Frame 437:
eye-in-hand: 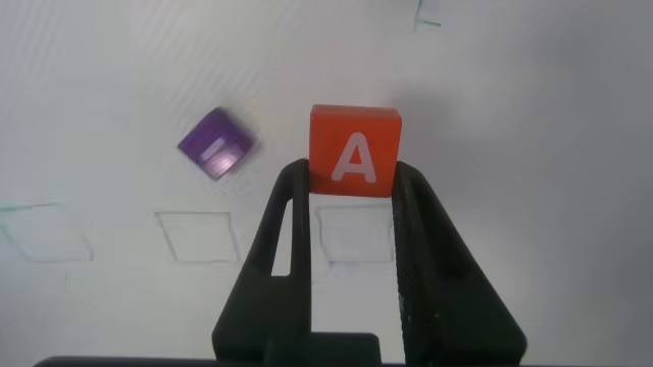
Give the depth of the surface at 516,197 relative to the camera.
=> 20.9 cm
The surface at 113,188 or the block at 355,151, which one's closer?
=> the block at 355,151
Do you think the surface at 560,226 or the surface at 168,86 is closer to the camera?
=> the surface at 168,86
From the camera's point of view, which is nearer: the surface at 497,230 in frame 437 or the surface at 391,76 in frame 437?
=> the surface at 391,76 in frame 437
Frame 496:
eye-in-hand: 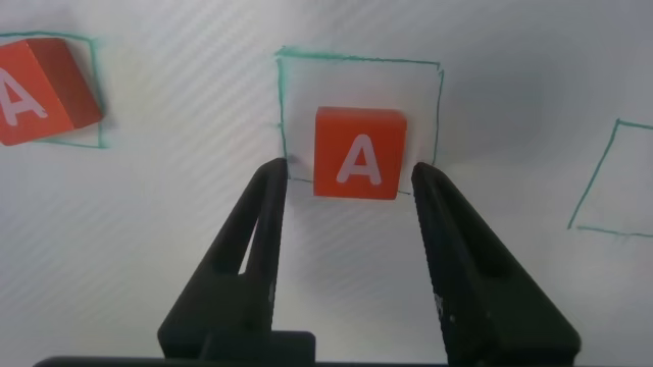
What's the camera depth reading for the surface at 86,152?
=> 13.3 cm
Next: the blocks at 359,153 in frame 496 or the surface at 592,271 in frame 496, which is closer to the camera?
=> the blocks at 359,153 in frame 496
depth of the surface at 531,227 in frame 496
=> 13.8 cm
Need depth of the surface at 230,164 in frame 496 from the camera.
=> 13.2 cm
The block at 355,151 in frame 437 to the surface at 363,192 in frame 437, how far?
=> 1.6 cm
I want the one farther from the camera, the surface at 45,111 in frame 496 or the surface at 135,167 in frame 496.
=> the surface at 135,167 in frame 496
